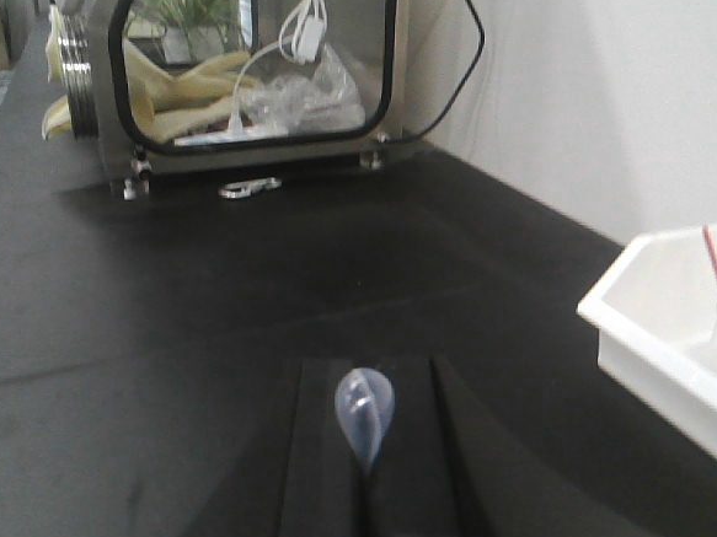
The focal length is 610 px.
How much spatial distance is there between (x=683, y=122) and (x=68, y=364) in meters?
0.647

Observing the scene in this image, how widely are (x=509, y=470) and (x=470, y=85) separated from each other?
0.986 m

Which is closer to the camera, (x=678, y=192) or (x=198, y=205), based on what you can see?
(x=678, y=192)

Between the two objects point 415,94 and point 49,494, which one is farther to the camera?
point 415,94

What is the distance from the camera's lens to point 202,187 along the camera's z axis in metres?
0.900

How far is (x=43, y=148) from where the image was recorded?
104.5 cm

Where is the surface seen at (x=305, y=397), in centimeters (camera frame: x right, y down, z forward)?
(-0.9, 2.2, 10.3)

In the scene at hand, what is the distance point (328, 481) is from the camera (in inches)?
3.32

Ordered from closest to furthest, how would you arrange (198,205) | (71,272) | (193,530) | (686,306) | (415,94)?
(193,530), (686,306), (71,272), (198,205), (415,94)

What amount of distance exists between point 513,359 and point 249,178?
549 mm

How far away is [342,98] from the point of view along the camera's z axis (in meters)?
0.960

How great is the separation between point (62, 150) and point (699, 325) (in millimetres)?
982

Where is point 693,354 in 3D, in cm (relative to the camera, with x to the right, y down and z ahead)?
(28.0, 7.2, 51.1)

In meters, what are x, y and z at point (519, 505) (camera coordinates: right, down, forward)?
(0.019, 0.028, 0.074)

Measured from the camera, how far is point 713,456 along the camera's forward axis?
0.432 meters

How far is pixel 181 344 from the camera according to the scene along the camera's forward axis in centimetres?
53.9

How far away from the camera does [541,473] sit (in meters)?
0.083

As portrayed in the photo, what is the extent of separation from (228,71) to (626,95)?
0.702 meters

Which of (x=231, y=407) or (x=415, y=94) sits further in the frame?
(x=415, y=94)

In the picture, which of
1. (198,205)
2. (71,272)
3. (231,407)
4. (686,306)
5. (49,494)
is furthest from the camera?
(198,205)

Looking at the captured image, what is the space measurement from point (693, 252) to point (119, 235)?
61.6cm

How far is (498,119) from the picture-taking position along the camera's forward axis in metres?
0.939

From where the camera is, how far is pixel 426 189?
0.927m
